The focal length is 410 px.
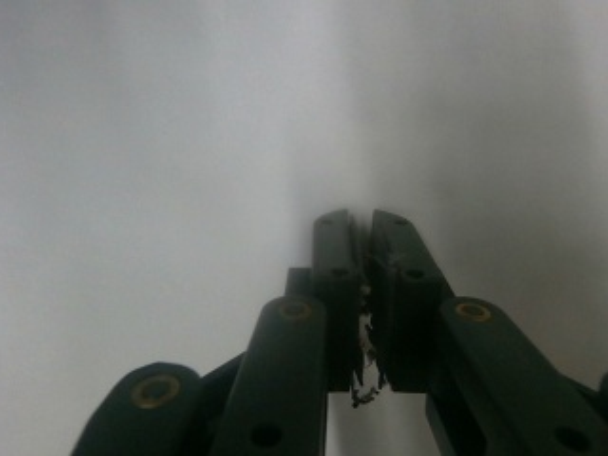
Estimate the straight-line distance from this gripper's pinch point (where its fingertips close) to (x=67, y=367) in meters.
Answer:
0.082

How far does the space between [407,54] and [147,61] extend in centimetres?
6.8

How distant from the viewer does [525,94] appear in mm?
106

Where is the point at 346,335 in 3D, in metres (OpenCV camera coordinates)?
(0.007, 0.019, 0.071)

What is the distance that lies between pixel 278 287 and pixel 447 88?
6.9cm

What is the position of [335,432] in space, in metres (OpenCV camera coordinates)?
(0.009, 0.056, 0.111)

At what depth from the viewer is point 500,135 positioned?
4.19 inches

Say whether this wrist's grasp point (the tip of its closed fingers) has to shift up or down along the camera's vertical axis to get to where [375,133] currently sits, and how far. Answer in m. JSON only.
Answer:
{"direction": "up", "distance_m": 0.033}

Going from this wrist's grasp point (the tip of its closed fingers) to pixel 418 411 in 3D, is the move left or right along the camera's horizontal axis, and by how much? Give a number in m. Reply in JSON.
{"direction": "right", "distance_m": 0.019}

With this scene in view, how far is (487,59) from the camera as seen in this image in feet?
0.347

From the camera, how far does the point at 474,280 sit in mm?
109

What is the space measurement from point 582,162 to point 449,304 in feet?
0.234

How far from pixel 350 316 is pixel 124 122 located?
0.263 feet

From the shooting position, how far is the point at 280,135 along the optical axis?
0.109 meters

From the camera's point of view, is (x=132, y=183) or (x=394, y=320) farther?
(x=132, y=183)

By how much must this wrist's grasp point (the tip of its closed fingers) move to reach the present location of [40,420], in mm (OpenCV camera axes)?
(-85, 44, 2)

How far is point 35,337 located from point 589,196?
0.154 m

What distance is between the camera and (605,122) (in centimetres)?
10.5

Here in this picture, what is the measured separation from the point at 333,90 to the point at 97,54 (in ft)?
0.205

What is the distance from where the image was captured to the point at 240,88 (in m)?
0.108

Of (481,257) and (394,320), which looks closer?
(394,320)

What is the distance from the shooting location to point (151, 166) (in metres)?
0.110

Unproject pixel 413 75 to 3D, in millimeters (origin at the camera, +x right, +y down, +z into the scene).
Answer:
(29, -40, 107)

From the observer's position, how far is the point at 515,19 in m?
0.105

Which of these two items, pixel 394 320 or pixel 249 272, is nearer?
pixel 394 320
